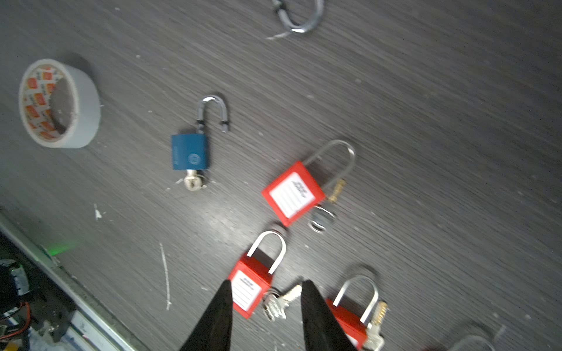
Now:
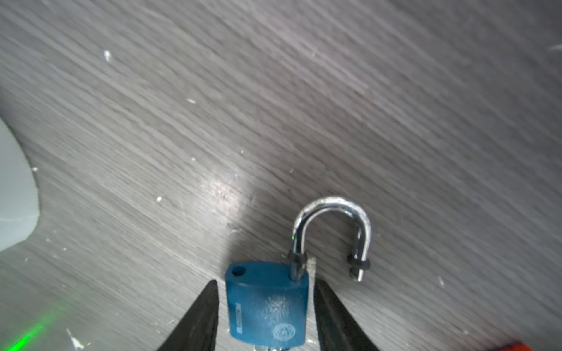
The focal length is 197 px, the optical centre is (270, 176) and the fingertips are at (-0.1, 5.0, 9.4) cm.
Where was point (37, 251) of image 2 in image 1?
[91, 149]
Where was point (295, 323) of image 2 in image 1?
[199, 153]
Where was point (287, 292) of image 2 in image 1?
[194, 135]
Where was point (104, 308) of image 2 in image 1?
[116, 181]
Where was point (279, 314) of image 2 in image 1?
[191, 146]
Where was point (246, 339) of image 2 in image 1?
[179, 167]
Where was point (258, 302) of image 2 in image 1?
[183, 142]
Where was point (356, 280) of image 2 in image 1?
[223, 131]
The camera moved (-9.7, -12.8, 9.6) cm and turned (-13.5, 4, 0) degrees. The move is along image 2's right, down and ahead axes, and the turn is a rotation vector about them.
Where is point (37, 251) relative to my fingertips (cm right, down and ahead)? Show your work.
In image 1: (91, 149)
Lens distortion: small
With the camera's turn undone = (91, 149) rotated by (13.5, -4, 0) degrees = (51, 95)
Parallax in y = 95 - 251 = -156 px
Pixels from centre = 95 - 176 = -81 px
Depth = (focal length * move down - pixels from centre * move ahead) / parallax = (197 * (-12.8) - (-81) * 9.6) / (-156) = (-2521.6 - (-777.6)) / (-156) = -1744 / (-156) = 11.2 cm
Right of the camera ≈ -13.3 cm
Down from the camera ≈ 4.0 cm
Offset = (right, down, depth) - fingertips = (-13.3, 4.0, 11.2) - (-0.1, 5.0, 9.4) = (-13.2, -1.0, 1.8) cm
Would closing now pinch that exact spot? no
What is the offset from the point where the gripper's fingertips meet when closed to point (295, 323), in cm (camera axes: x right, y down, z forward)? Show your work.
In image 1: (199, 153)
Lens distortion: small
With the camera's turn undone = (199, 153) rotated by (13.5, -4, 0) degrees = (178, 102)
Parallax in y = 102 - 323 = -221 px
Pixels from centre = 102 - 176 = -74 px
Depth = (focal length * move down - pixels from centre * move ahead) / parallax = (197 * (-12.8) - (-74) * 9.6) / (-221) = (-2521.6 - (-710.4)) / (-221) = -1811.2 / (-221) = 8.2 cm
Right of the camera ≈ 1.1 cm
Down from the camera ≈ 5.7 cm
Offset = (right, down, depth) - fingertips = (1.1, 5.7, 8.2) - (-0.1, 5.0, 9.4) = (1.2, 0.7, -1.2) cm
Would closing now pinch that exact spot? yes
